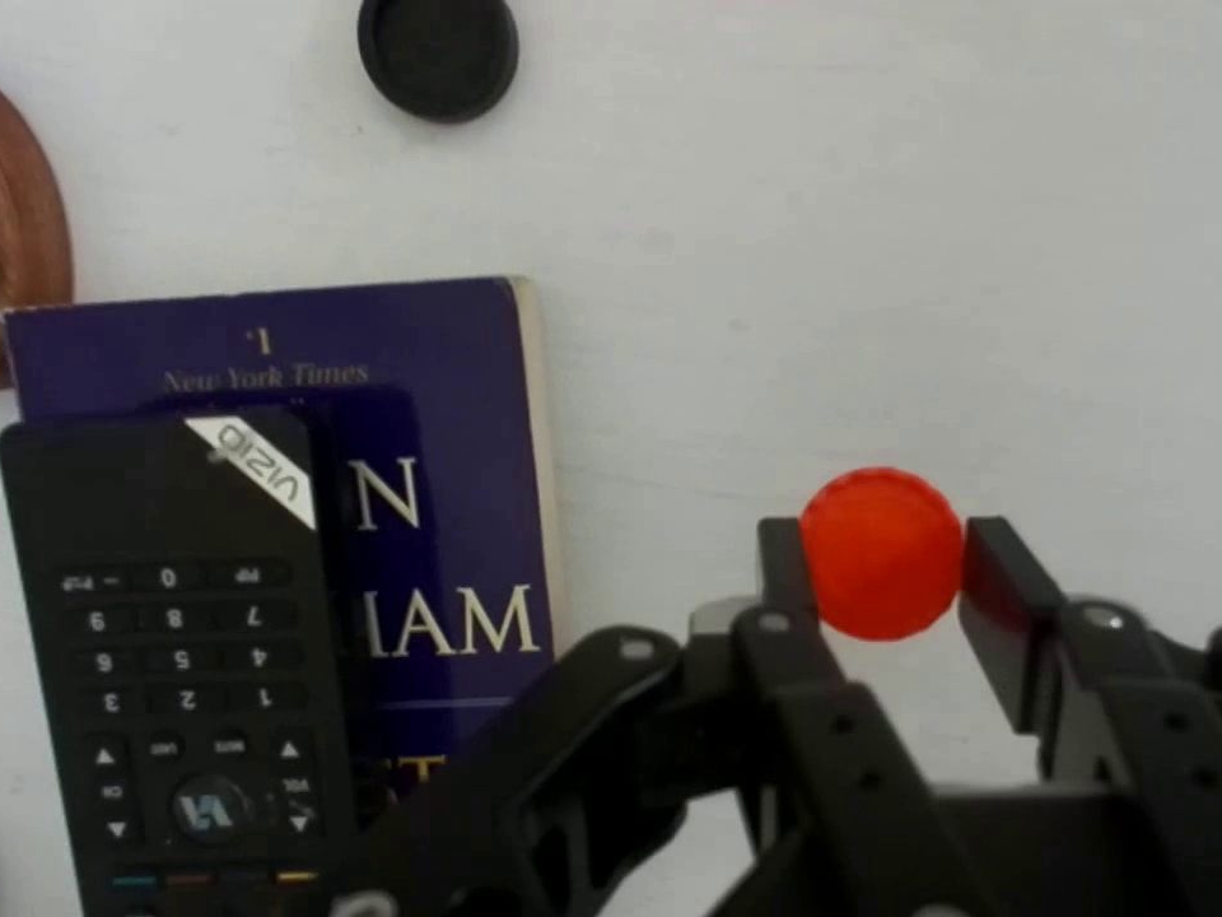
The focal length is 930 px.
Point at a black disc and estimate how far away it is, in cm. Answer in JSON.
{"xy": [438, 57], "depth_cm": 19.3}
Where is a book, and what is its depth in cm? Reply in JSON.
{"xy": [460, 549], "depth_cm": 18.3}
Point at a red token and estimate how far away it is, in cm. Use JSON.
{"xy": [877, 540], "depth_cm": 15.7}
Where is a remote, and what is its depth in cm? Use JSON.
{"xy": [176, 650], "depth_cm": 16.2}
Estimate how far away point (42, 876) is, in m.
0.233
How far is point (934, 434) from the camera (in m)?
0.205
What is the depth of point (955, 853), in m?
0.077
